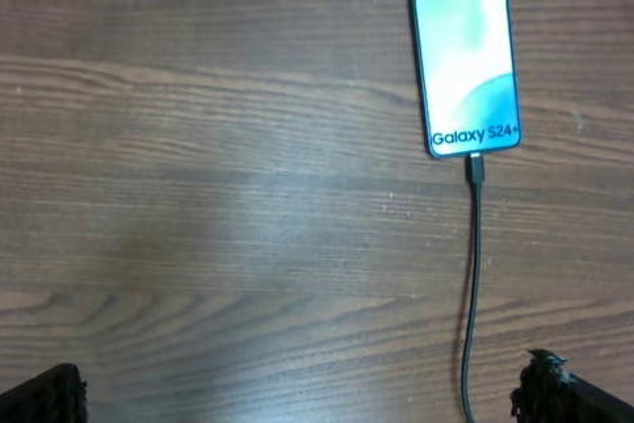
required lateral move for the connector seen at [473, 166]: Right.
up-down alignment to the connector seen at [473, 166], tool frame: 1 in down.
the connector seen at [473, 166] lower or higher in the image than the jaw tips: Higher.
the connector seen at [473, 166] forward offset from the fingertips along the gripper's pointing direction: 10 in.
